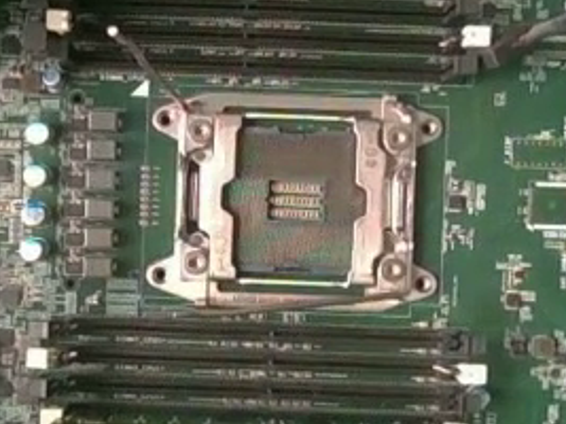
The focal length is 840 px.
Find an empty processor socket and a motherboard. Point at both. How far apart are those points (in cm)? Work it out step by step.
Empty processor socket: at (291, 204), depth ≈ 30.0 cm
Motherboard: at (547, 276), depth ≈ 30.2 cm
Difference across the image ≈ 9.7 cm
Depth difference = 30.2 - 30.0 = 0.2 cm
Straight-line distance = √(difference across the image² + depth difference²) = √(9.7² + 0.2²) = 9.7 cm
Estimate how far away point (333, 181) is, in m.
0.300
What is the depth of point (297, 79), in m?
0.303
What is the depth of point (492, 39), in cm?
28.9
